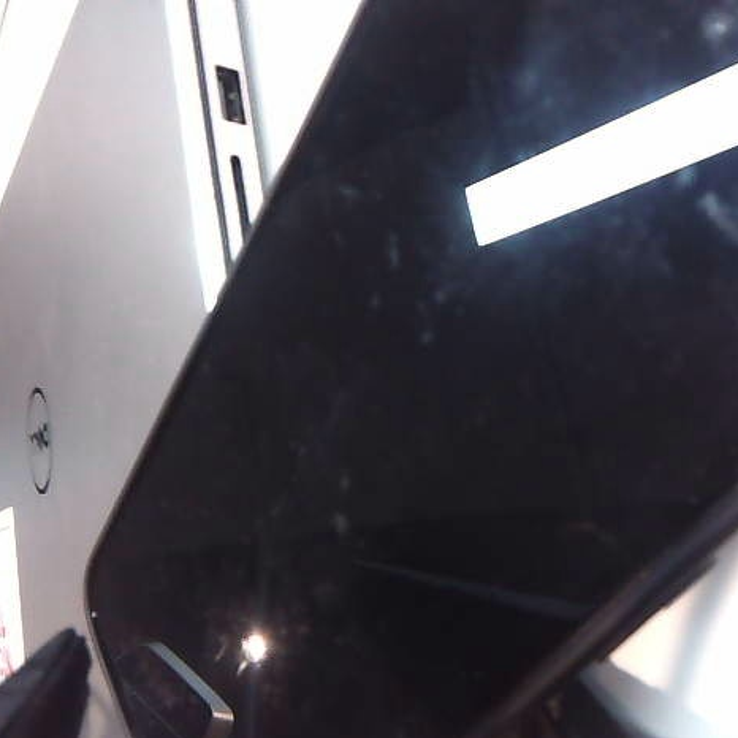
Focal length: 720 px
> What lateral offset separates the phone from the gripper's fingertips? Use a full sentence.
The TCP must translate sideways to align with the phone, by 27 mm to the right.
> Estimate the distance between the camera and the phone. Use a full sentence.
From the viewpoint of this photo, the phone is 83 mm away.
